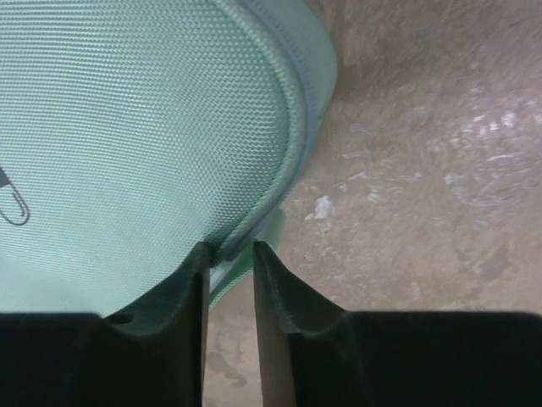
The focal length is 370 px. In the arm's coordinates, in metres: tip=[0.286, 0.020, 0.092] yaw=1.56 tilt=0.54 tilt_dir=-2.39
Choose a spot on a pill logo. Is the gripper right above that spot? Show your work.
Pill logo: at (3, 194)
Spot straight below the gripper: (232, 247)
Error right in the picture ≈ -0.107 m
Error up in the picture ≈ 0.011 m
Picture right, in the arm's axes = (cos(yaw), sin(yaw)) = (cos(1.56), sin(1.56)) = (0.011, 1.000)
Picture up, in the arm's axes = (-sin(yaw), cos(yaw)) = (-1.000, 0.011)
Move = error right × picture right + error up × picture up = -0.107 × (0.011, 1.000) + 0.011 × (-1.000, 0.011) = (-0.012, -0.107) m
New position = tip + move = (0.286, 0.020) + (-0.012, -0.107) = (0.274, -0.087) m
Length of the move = √((-0.012)² + (-0.107)²) = 0.108 m
Lined up (within 0.02 m)? 0.108 ≥ 0.02, so no
